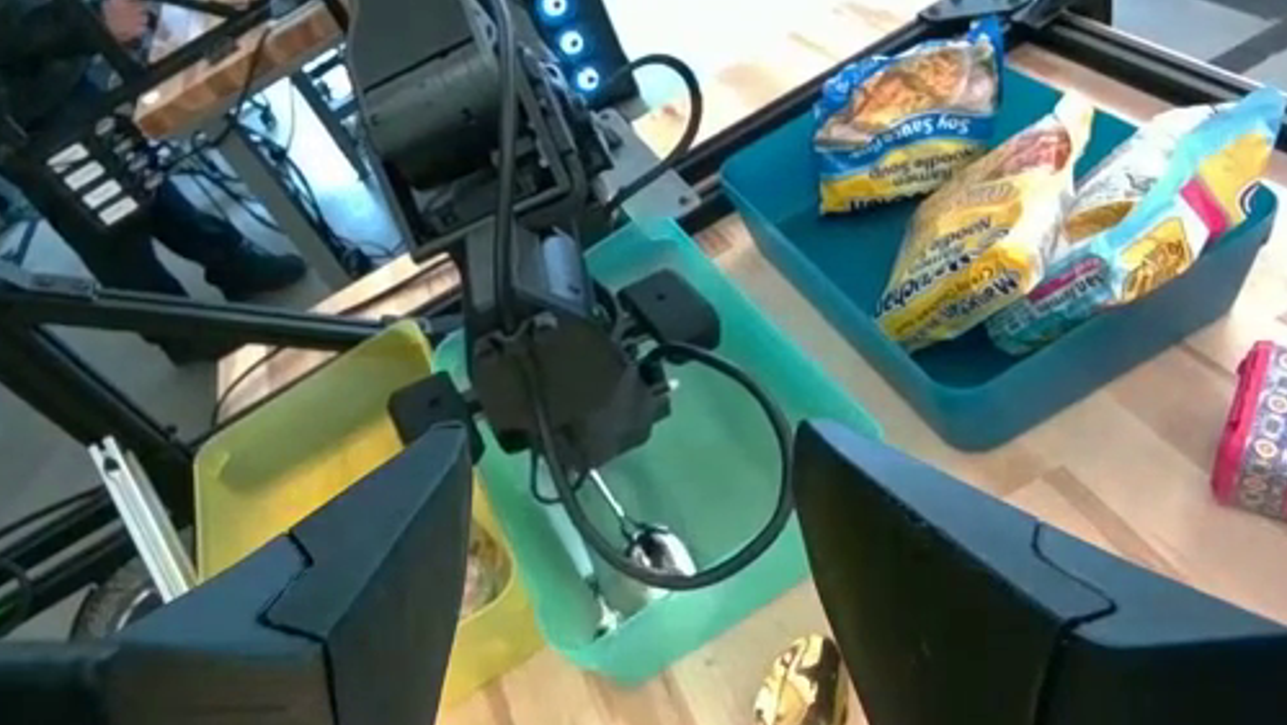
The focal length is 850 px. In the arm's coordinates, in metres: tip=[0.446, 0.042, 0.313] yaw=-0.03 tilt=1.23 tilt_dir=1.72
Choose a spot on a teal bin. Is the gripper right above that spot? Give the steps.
Teal bin: at (744, 514)
Going straight down, the gripper lands: below the image
Error right in the image ≈ -0.059 m
Error up in the image ≈ 0.205 m
Image right, in the arm's axes = (cos(yaw), sin(yaw)) = (cos(-0.03), sin(-0.03)) = (1.000, -0.030)
Image up, in the arm's axes = (-sin(yaw), cos(yaw)) = (0.030, 1.000)
Move = error right · image right + error up · image up = -0.059 · (1.000, -0.030) + 0.205 · (0.030, 1.000) = (-0.053, 0.207) m
New position = tip + move = (0.446, 0.042) + (-0.053, 0.207) = (0.393, 0.249) m
Length of the move = √((-0.053)² + 0.207²) = 0.214 m
Lined up (within 0.02 m)? 0.214 ≥ 0.02, so no
